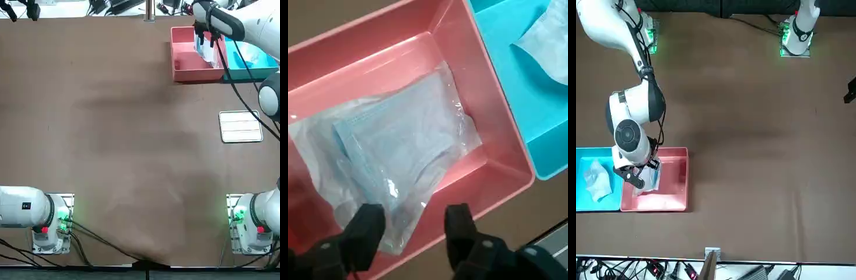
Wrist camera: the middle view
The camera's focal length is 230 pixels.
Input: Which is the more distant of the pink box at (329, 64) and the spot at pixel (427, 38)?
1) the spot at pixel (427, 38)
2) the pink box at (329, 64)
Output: 1) the spot at pixel (427, 38)
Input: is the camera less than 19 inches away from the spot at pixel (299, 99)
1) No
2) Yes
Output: 2) Yes
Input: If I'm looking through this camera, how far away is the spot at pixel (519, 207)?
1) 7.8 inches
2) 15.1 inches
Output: 2) 15.1 inches
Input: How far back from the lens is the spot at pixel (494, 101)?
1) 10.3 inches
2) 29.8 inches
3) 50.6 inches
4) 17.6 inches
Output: 1) 10.3 inches
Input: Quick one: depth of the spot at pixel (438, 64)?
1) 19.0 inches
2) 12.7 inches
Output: 2) 12.7 inches
